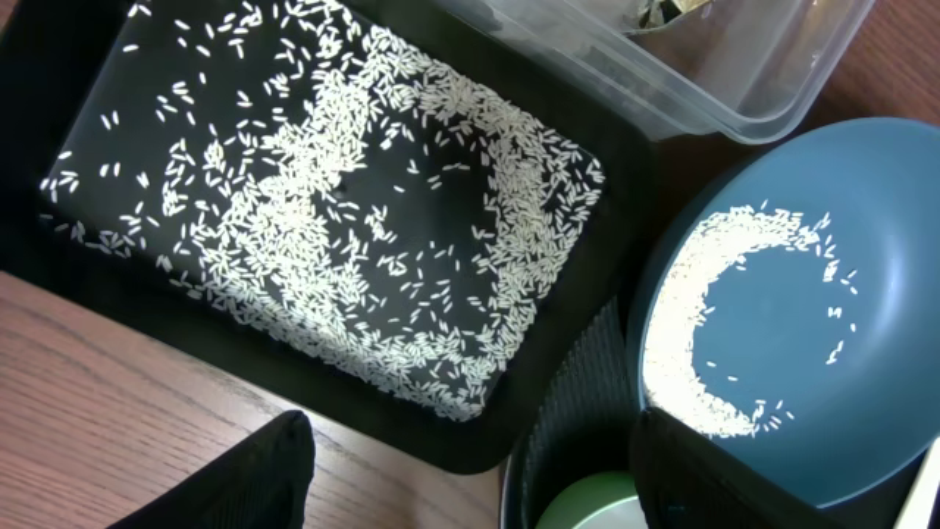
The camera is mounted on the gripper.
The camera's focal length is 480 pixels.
[request] What lateral offset separates the shallow black tray near x=60, y=34 from the gripper's fingertips (inches)?
[reply] Left 7.1 inches
[request] My fingers vs the large blue bowl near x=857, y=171: how far apart, left to right (inches)?
[reply] Right 7.6 inches
[request] With 10 inches more along my pointing direction, would I still be short of the shallow black tray near x=60, y=34? (Y/N)
[reply] N
[request] Along the approach direction, how far must the gripper still advance to reach the large blue bowl (inches)?
[reply] 6.5 inches
[request] wrist camera: gripper needs up or down to point at the shallow black tray near x=60, y=34?
[reply] Up
